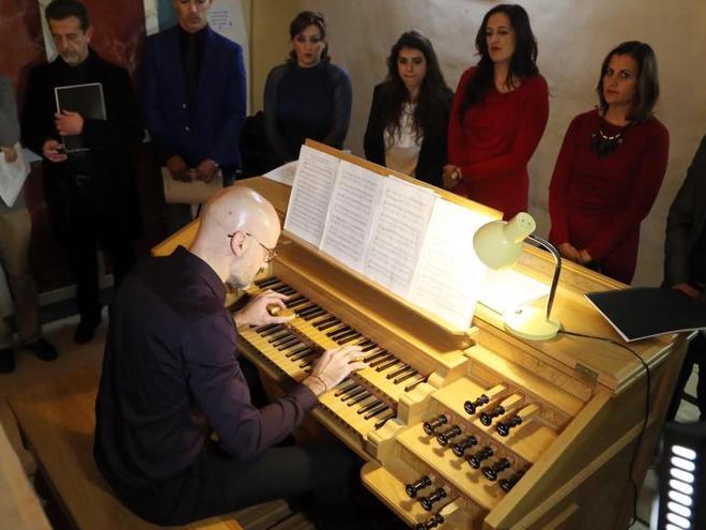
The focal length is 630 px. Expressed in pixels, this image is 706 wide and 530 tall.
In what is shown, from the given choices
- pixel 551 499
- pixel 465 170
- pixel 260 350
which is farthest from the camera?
pixel 465 170

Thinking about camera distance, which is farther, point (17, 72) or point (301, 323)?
point (17, 72)

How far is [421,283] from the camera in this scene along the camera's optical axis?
87.2 inches

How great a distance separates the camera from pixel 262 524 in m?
2.61

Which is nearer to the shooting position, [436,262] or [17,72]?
[436,262]

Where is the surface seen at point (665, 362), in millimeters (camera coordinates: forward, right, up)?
(2029, 1006, -313)

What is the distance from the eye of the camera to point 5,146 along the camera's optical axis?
3.39m

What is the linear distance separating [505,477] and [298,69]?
2.91 metres

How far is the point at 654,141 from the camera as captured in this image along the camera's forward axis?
2898 mm

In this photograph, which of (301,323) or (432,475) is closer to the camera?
(432,475)

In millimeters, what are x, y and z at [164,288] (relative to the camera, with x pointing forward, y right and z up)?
(1875, -556, -69)

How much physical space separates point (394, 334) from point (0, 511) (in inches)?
51.8

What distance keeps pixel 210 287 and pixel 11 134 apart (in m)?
2.18

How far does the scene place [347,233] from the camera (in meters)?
2.45

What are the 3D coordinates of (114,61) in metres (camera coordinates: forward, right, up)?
(4.04, -1.51, 1.29)

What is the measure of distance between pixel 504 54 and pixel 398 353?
182cm

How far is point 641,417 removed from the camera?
7.07 ft

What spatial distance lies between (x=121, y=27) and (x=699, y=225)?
3.46 metres

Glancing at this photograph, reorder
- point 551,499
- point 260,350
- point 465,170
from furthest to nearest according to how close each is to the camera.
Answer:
point 465,170 > point 260,350 > point 551,499

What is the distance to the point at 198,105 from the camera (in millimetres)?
4024

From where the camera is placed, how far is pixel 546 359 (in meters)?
2.00

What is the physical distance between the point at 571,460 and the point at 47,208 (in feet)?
11.5

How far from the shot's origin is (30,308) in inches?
153
